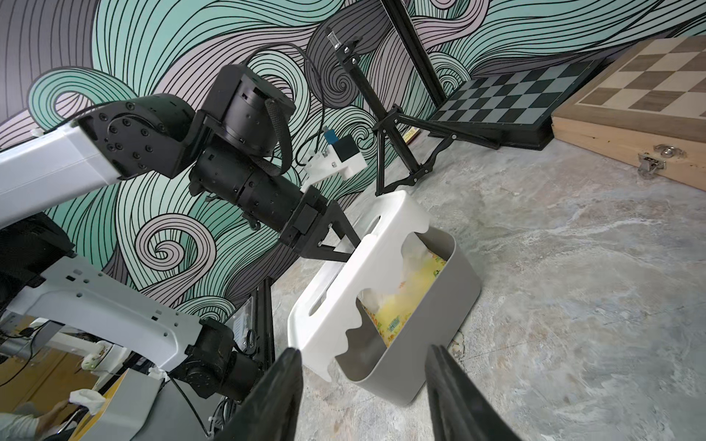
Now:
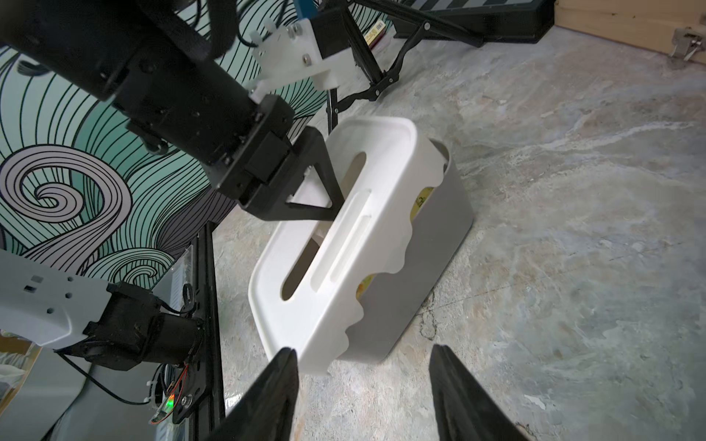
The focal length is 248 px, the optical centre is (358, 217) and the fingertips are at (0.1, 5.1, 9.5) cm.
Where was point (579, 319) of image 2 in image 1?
[582, 372]
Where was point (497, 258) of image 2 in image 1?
[515, 319]
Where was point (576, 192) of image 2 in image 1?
[576, 268]
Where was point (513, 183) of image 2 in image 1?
[526, 259]
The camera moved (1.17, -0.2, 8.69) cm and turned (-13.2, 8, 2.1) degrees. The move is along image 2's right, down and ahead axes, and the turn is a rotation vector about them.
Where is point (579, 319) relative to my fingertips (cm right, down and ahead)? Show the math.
Match in image 1: (582, 372)
Lens distortion: small
Corrected for the turn = (582, 372) rotated by (13.2, -8, -2.1) degrees = (512, 285)
Parallax in x = 512 − 579 = -67 px
Pixels from centre = 512 − 358 = 154 px
Depth = (focal length × move right − pixels from centre × move ahead) / parallax = (248 × 1.17 − 154 × 8.69) / (-67) = (290.16 − 1338.26) / (-67) = -1048.1 / (-67) = 15.6 cm
Right of the camera ≈ 13.9 cm
Down from the camera ≈ 6.1 cm
Offset = (right, down, depth) − fingertips = (13.9, 6.1, 15.6) − (0.1, 5.1, 9.5) = (13.8, 1.0, 6.1) cm
Between the fingers? no
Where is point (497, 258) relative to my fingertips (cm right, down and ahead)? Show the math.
Match in image 1: (515, 319)
Lens distortion: small
Corrected for the turn = (515, 319) rotated by (13.2, -8, -2.1) degrees = (465, 248)
Parallax in x = 465 − 497 = -32 px
Pixels from centre = 465 − 358 = 107 px
Depth = (focal length × move right − pixels from centre × move ahead) / parallax = (248 × 1.17 − 107 × 8.69) / (-32) = (290.16 − 929.83) / (-32) = -639.67 / (-32) = 20.0 cm
Right of the camera ≈ 11.2 cm
Down from the camera ≈ 3.1 cm
Offset = (right, down, depth) − fingertips = (11.2, 3.1, 20.0) − (0.1, 5.1, 9.5) = (11.1, -2.0, 10.5) cm
Between the fingers? no
